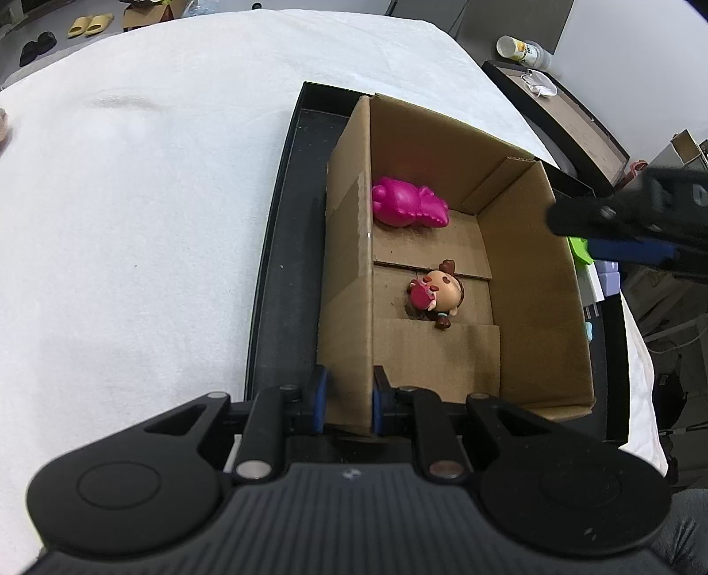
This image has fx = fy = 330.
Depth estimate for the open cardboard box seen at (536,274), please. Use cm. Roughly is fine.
21 centimetres.

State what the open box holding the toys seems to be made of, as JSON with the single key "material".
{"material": "cardboard"}

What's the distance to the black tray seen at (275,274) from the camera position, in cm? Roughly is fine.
23 centimetres.

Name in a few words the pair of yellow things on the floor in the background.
Slip-on sandals

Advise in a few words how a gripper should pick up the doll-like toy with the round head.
Grip gently around its head from above

